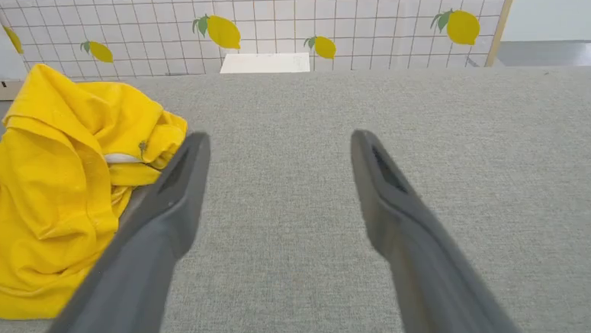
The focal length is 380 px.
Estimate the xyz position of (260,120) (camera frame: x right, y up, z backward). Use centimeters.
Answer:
(-3.5, 4.6, -36.5)

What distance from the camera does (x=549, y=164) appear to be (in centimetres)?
30.9

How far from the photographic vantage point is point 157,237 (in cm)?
7.5

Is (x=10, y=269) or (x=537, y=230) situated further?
(x=537, y=230)

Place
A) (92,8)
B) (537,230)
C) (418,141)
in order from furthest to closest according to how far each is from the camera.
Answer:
(92,8)
(418,141)
(537,230)

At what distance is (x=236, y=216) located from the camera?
277 mm

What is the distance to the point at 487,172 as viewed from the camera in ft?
1.000

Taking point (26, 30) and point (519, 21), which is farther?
point (519, 21)

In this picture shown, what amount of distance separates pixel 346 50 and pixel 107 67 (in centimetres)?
65.4

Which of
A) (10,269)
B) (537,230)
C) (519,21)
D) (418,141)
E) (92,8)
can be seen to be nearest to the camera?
(10,269)

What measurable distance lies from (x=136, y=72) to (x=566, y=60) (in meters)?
1.289

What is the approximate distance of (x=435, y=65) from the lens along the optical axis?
0.978 m

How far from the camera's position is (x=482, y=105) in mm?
379

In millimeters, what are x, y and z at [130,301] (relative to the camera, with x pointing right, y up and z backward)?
(-28, -23, -64)

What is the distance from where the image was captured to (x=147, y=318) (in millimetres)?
68

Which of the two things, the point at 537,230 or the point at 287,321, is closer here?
the point at 287,321

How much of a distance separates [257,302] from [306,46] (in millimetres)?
802

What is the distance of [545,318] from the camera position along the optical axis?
0.740 feet

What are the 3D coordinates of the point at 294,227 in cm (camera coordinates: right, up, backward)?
(-0.1, -4.2, -27.0)

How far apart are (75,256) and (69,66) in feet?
3.099

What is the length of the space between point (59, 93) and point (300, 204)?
0.611ft

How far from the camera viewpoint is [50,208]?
0.728 ft

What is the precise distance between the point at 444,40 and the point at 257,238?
2.820 ft
